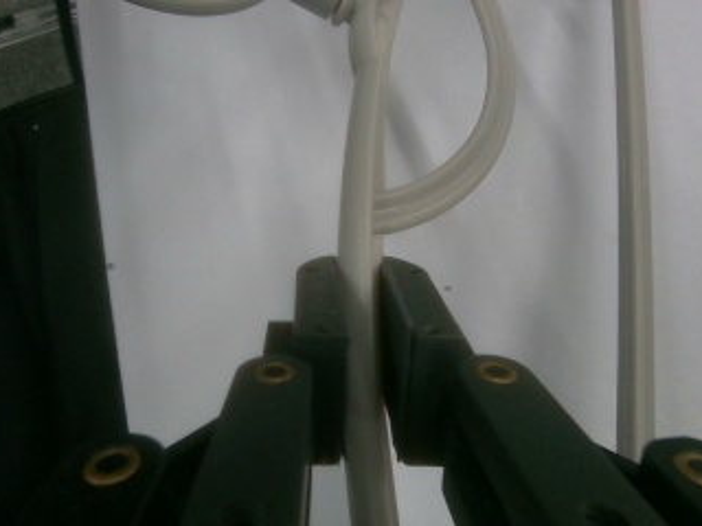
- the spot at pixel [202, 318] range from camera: 18.4 cm
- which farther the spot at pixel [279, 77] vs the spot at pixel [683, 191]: The spot at pixel [279, 77]
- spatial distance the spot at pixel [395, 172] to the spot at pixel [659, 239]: 10.2 cm
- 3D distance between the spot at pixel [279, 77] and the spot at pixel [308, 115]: 2.7 cm
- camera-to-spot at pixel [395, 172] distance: 20.4 cm
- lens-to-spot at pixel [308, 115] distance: 21.6 cm
